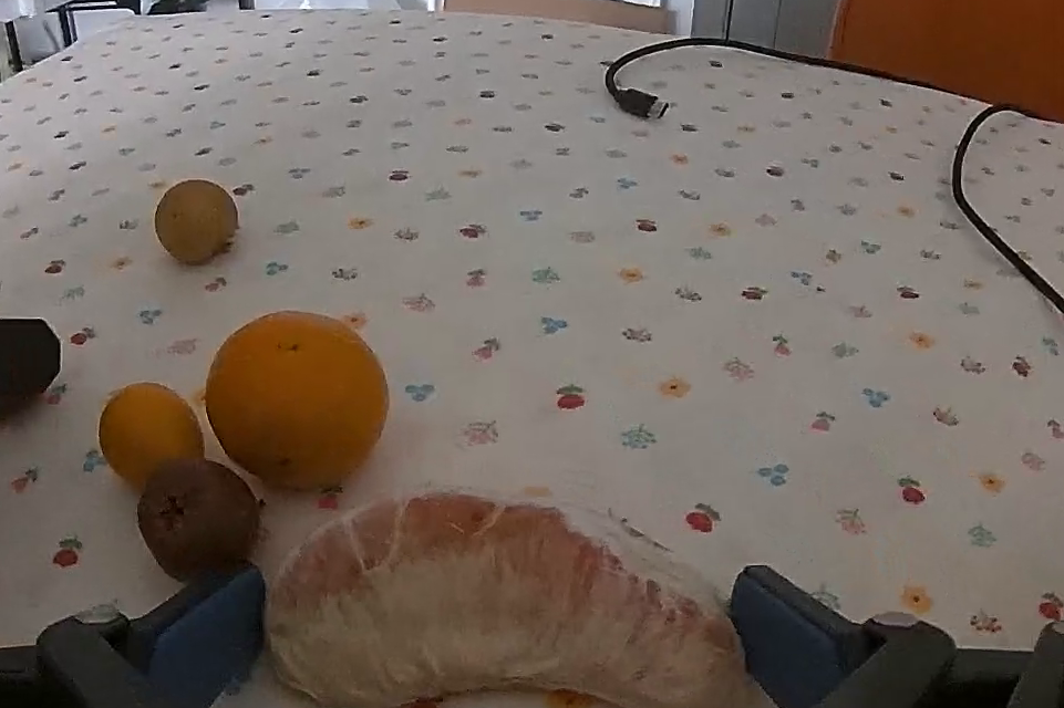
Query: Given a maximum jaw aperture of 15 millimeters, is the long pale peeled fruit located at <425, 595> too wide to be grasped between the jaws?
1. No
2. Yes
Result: 2
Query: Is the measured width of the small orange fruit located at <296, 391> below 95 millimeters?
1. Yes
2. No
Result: 1
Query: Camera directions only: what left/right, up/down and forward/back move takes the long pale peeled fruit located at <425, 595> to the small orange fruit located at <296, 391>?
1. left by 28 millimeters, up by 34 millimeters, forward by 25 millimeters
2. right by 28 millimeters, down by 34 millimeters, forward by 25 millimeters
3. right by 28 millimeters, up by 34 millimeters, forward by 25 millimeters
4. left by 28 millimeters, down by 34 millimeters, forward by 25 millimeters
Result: 1
